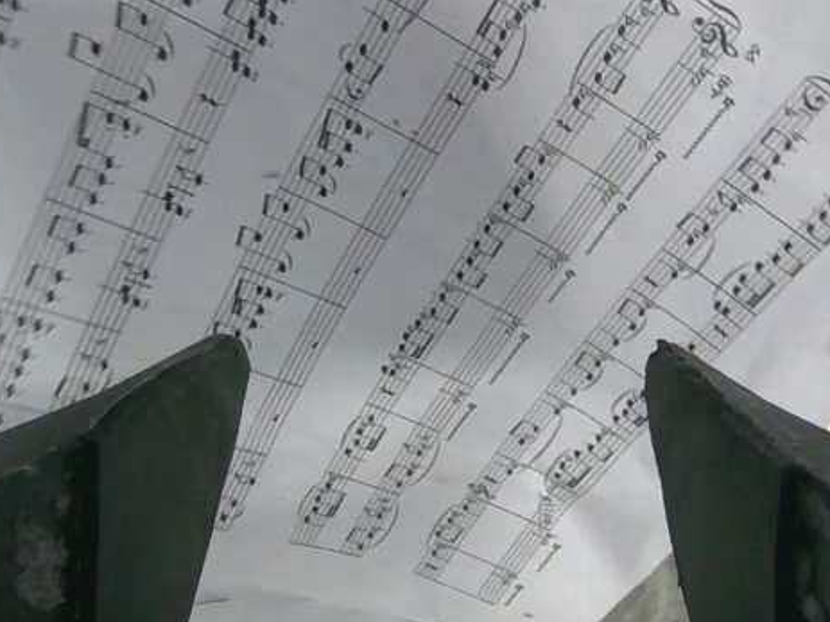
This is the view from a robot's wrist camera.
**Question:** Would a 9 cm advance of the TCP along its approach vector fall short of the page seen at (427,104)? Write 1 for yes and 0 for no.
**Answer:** 0

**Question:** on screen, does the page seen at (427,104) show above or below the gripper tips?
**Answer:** above

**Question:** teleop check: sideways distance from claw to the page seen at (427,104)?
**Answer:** left by 0.5 cm

